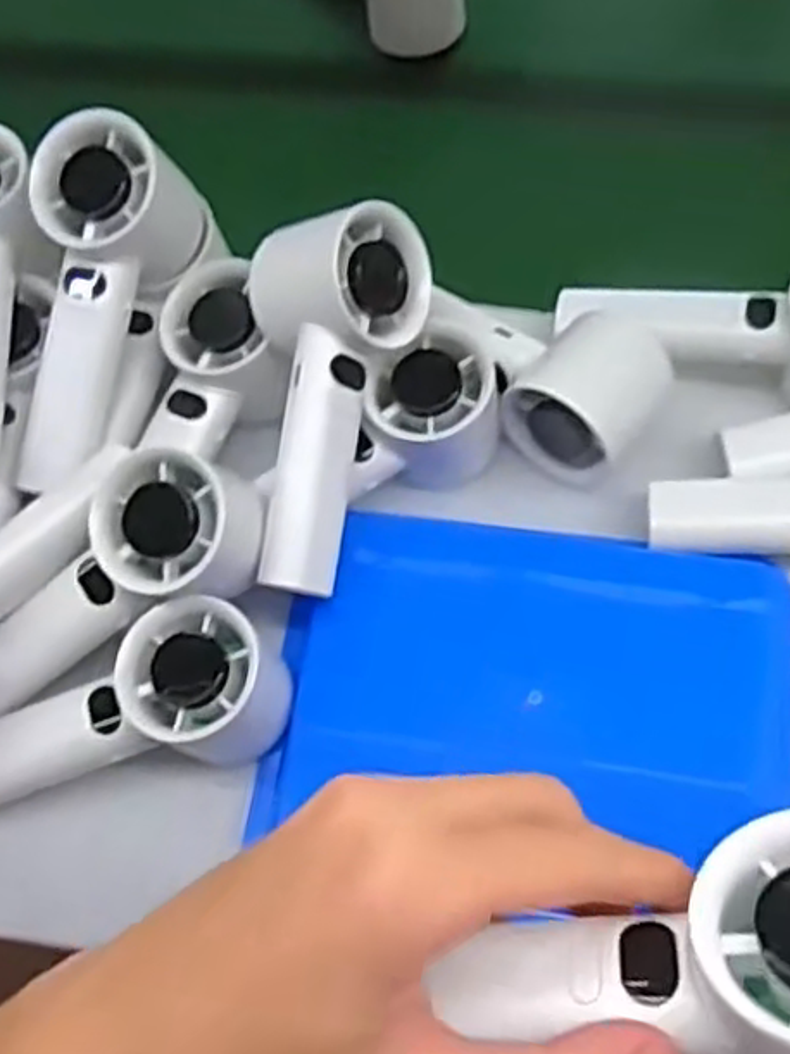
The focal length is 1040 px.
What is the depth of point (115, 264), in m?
0.424
